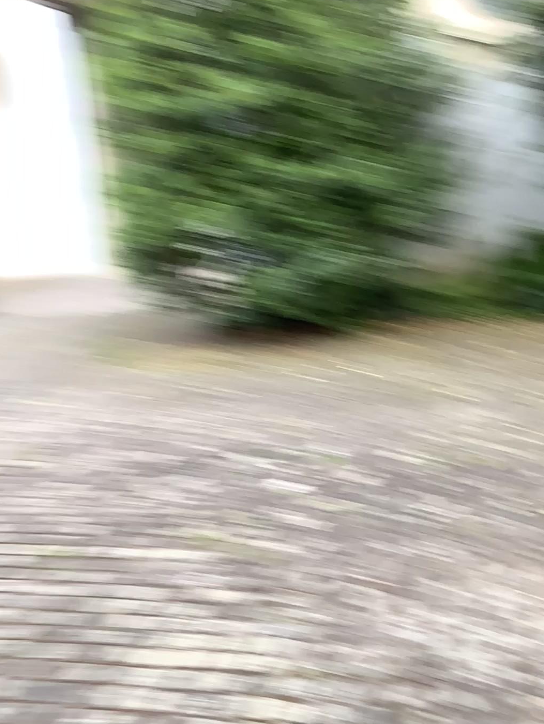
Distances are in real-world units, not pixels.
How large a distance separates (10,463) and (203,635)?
252 cm

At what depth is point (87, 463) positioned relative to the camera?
4.81m

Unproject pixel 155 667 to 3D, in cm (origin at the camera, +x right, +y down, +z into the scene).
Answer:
(-37, 96, 266)

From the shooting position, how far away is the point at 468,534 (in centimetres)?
334

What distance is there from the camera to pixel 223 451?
4.74 m

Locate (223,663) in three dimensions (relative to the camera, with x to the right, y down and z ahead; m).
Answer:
(-0.15, 0.94, 2.64)

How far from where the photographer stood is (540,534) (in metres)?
3.27

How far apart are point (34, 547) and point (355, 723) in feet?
6.35

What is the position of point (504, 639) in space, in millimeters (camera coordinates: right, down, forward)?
(710, 851, 2560)

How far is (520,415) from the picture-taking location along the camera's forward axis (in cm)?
488

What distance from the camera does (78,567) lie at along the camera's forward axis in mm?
3469

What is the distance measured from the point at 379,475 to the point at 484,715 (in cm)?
196

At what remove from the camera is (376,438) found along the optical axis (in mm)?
4674

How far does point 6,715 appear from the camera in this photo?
98.5 inches

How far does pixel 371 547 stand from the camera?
10.9 feet
